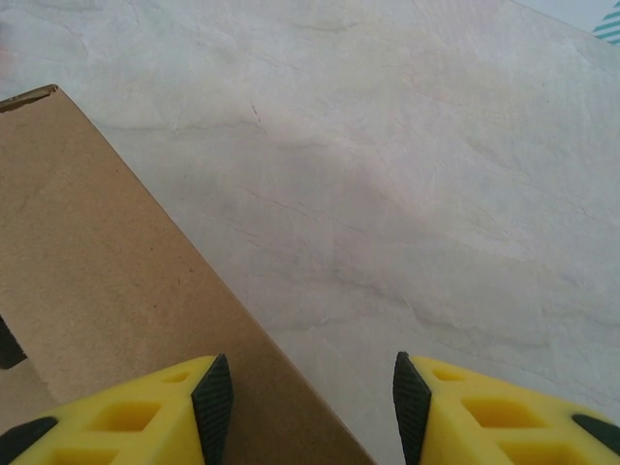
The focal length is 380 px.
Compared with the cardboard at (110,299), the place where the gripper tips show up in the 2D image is lower.
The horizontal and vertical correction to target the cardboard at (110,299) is 56 millimetres to the left and 9 millimetres up.
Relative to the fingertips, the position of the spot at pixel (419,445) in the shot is lower.
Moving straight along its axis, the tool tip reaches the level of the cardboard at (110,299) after 19 millimetres.
